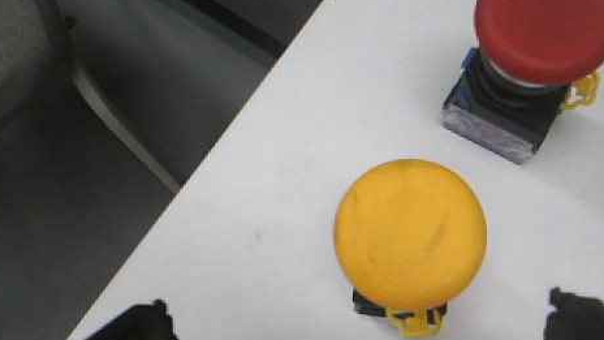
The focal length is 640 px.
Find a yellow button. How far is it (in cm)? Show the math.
Pixel: (410, 229)
Endpoints: (335, 234), (486, 234)
Span in the image = 486 − 335 = 151 px
Physical span ≈ 3.7 cm
Depth = focal length × physical span ÷ span in the image = 640 × 3.7 ÷ 151 = 15.7 cm
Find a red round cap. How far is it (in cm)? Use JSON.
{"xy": [546, 9], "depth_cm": 17.2}
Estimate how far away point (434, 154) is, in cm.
24.1
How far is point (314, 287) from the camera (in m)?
0.229
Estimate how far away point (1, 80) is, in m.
0.576
